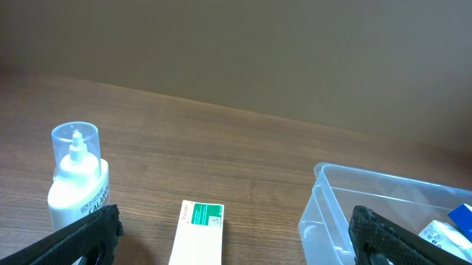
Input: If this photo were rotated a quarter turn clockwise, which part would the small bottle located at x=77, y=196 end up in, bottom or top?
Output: Top
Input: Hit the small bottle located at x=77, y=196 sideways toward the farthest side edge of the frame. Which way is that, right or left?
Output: Right
